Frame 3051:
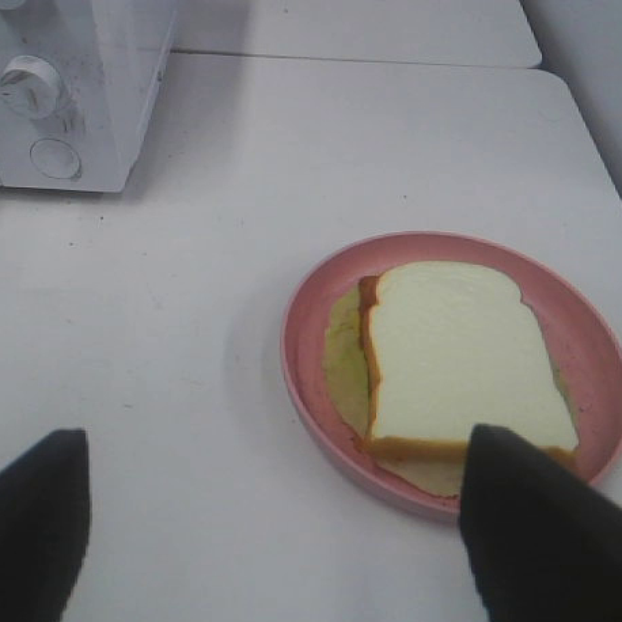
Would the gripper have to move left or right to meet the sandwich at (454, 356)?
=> Right
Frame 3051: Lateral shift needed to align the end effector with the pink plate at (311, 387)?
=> 2.7 centimetres right
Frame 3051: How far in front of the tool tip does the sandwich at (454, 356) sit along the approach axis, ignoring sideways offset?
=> 24.3 centimetres
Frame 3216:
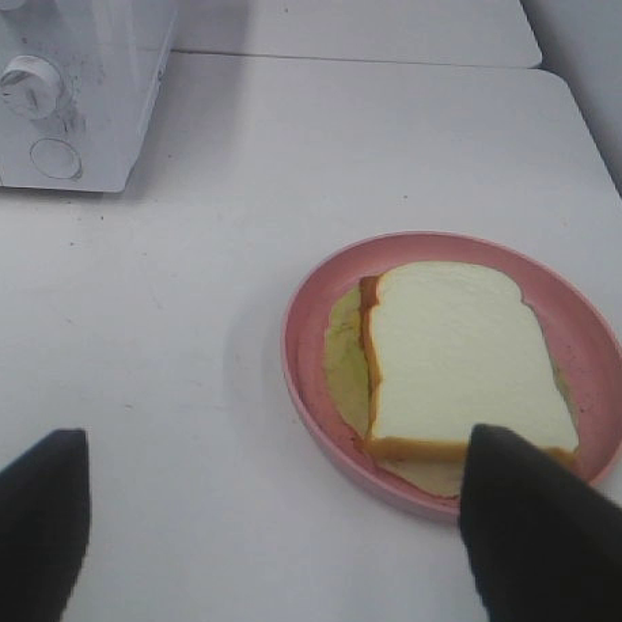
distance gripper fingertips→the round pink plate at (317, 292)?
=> 33.1 centimetres
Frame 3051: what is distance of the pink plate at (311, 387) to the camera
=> 41.0 centimetres
